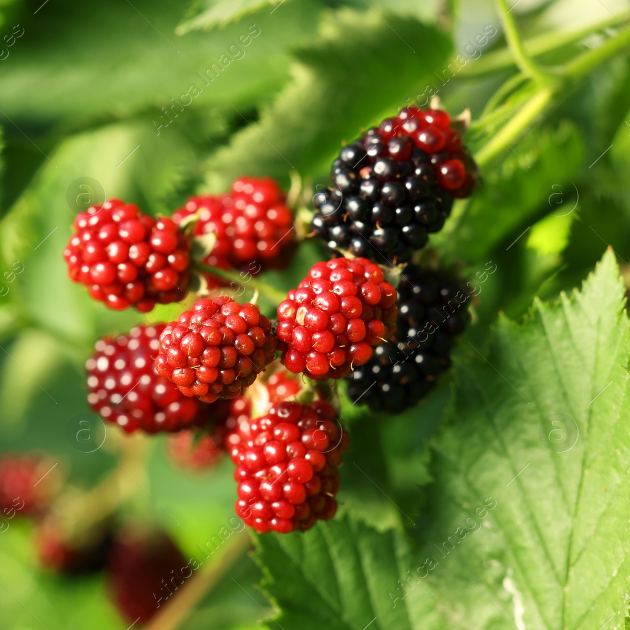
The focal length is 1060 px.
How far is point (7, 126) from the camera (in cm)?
19.8
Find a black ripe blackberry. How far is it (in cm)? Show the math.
Pixel: (393, 186)
Edge pixels: (329, 248), (456, 129)
Span in the image = √((456 − 329)² + (248 − 129)²) = 174 px
Real span ≈ 2.3 cm
Distance from the camera = focal length × real span ÷ span in the image = 1060 × 2.3 ÷ 174 = 14.0 cm
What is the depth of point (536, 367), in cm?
14.5
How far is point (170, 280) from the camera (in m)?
0.143
